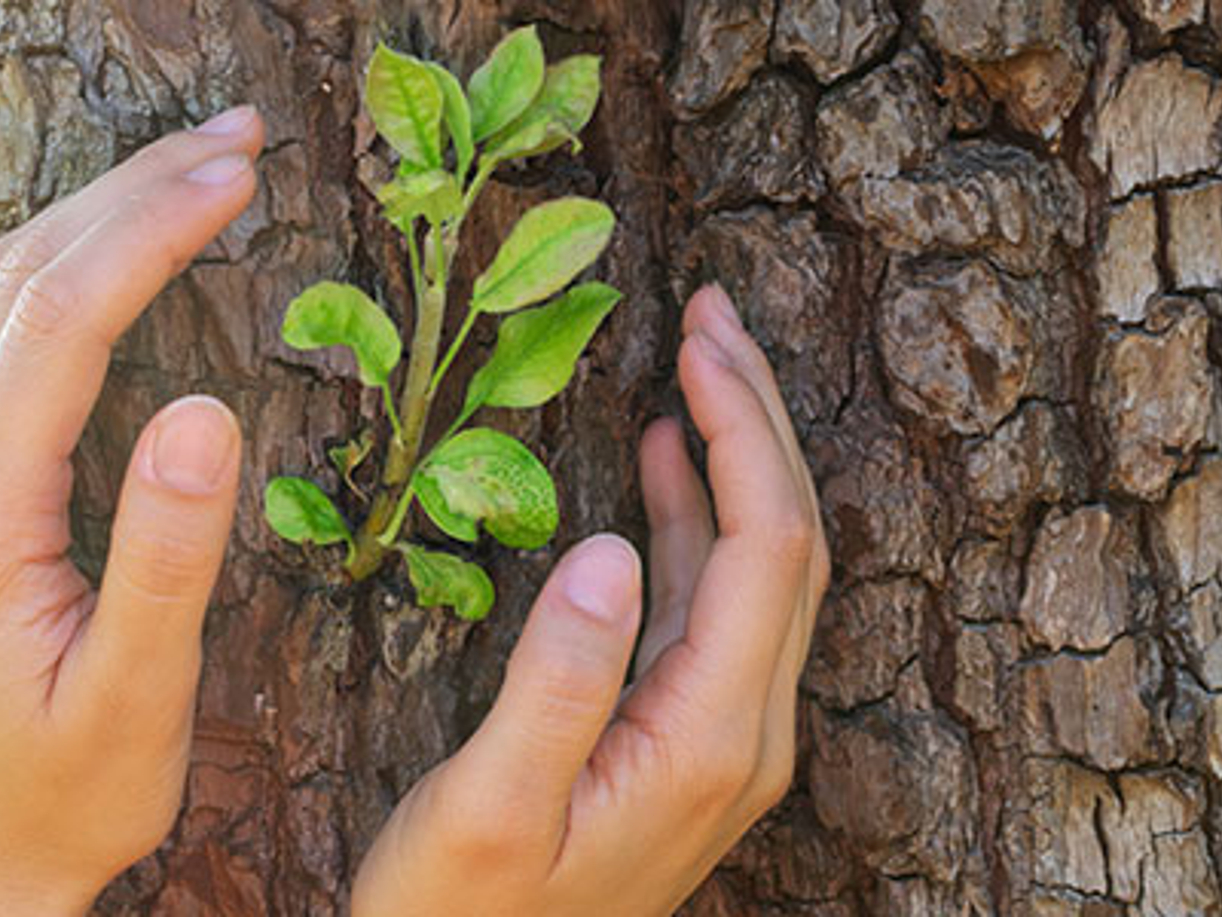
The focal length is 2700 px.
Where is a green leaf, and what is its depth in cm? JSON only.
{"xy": [542, 349], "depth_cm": 57.7}
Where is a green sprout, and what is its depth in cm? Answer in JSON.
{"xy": [505, 285], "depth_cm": 56.8}
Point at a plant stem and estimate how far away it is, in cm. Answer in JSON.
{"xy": [410, 408], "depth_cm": 57.3}
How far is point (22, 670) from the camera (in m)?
0.532
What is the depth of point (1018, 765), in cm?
61.1
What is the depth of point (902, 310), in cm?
60.0
